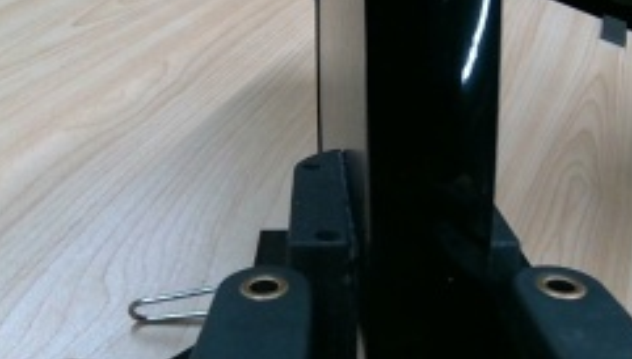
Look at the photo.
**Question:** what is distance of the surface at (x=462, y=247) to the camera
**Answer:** 74 millimetres.

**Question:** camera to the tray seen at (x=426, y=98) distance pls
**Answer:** 71 millimetres.

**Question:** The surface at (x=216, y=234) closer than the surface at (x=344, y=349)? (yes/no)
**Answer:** No.

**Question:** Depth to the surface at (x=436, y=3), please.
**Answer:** 68 millimetres.

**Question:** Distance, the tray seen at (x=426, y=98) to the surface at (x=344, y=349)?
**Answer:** 37 millimetres.

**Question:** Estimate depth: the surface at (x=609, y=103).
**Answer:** 388 millimetres.

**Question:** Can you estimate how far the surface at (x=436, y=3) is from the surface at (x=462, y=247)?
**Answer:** 31 millimetres.

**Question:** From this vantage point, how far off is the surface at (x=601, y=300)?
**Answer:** 71 millimetres.

